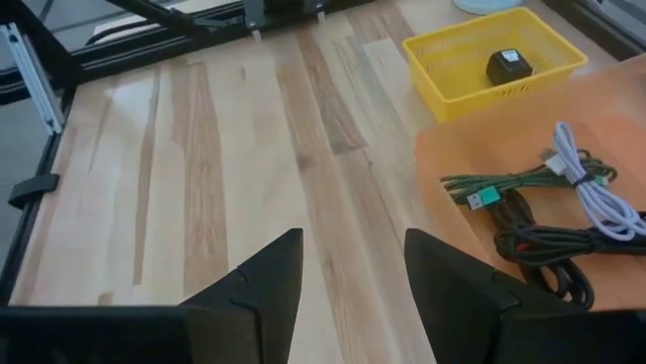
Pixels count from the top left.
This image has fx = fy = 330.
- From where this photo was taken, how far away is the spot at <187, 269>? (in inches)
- About 13 inches.
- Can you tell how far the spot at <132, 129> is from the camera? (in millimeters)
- Maybe 450 millimeters.
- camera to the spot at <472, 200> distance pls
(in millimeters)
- Estimated at 280 millimeters.
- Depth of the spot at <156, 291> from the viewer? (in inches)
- 12 inches or so.
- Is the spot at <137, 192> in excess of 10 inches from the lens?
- yes
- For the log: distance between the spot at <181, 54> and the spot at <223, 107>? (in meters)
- Roughly 0.17 meters in a straight line.
